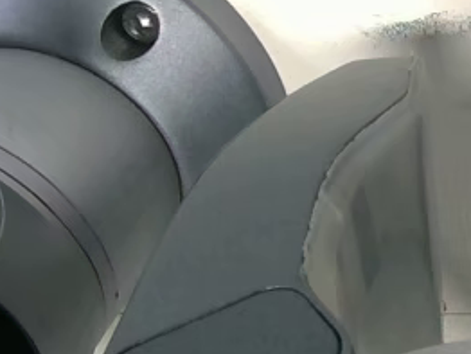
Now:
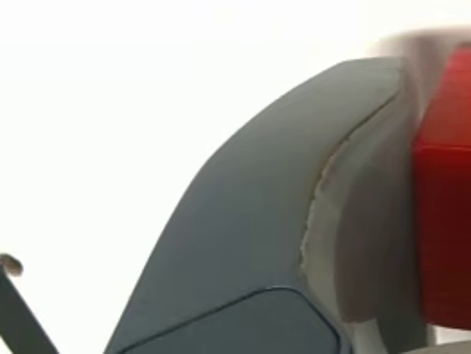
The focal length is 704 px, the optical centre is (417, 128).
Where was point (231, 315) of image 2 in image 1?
on the gripper
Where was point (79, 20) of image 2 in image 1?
out of view
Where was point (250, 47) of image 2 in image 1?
out of view
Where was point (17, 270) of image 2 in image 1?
out of view
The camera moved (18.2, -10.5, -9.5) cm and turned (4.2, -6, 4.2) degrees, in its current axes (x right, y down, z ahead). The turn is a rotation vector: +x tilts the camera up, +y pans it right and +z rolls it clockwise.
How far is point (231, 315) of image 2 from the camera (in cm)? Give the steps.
In image 1: it moves with the camera, so can't triangulate
Depth ≈ 7.3 cm
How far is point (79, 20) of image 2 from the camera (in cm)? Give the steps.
In image 1: out of view, so can't triangulate
Depth ≈ 17.4 cm
